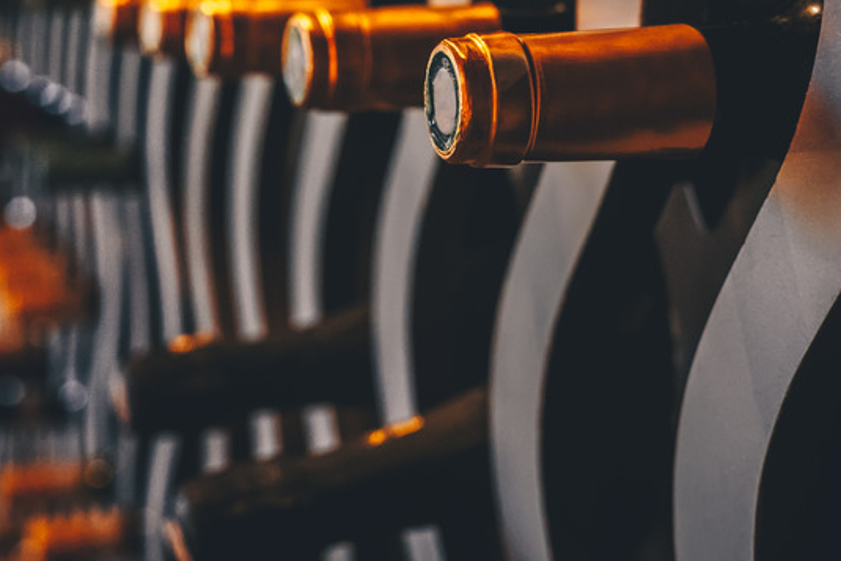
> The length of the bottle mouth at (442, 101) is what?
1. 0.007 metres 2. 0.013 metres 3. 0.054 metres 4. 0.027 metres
4. 0.027 metres
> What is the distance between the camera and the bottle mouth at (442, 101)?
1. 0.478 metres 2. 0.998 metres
1. 0.478 metres
